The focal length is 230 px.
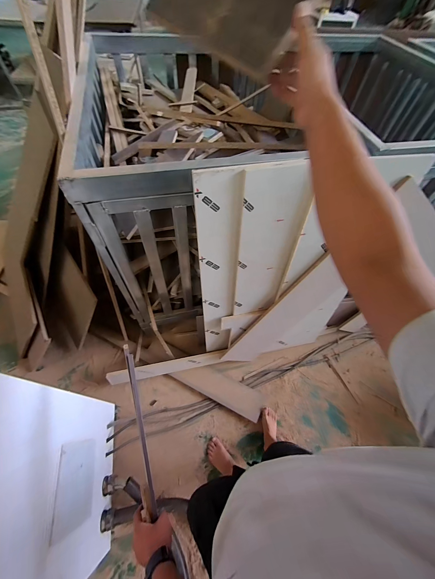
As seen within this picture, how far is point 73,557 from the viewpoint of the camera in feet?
2.540

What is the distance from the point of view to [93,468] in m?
0.955

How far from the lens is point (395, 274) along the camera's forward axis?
9.83 inches

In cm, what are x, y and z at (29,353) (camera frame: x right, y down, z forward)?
(-123.1, 41.9, 148.2)

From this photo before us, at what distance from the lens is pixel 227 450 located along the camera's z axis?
1.298 m

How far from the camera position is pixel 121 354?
1562 millimetres

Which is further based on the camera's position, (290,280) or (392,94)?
(392,94)

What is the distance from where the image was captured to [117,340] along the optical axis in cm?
156.2

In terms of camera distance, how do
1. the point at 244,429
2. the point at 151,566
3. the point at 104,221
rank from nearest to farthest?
the point at 151,566
the point at 104,221
the point at 244,429

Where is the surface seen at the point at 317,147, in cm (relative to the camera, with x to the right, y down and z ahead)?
(15.0, -21.3, 34.0)

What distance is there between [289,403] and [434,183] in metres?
1.368

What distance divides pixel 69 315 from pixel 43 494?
3.570 feet

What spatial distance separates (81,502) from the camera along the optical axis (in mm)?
845

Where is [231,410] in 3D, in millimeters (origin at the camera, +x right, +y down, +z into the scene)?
(88, 740, 1391)

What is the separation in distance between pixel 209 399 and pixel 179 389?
20.0 cm

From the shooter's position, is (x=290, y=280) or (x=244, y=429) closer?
(x=290, y=280)

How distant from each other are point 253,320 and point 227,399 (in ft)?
1.834

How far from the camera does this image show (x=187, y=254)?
3.214ft

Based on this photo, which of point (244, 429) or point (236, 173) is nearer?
point (236, 173)

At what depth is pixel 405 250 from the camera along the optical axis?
26.7 cm

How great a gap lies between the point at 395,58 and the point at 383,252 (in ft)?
7.410

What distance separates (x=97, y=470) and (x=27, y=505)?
440 mm

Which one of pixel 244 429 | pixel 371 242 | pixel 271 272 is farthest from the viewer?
pixel 244 429
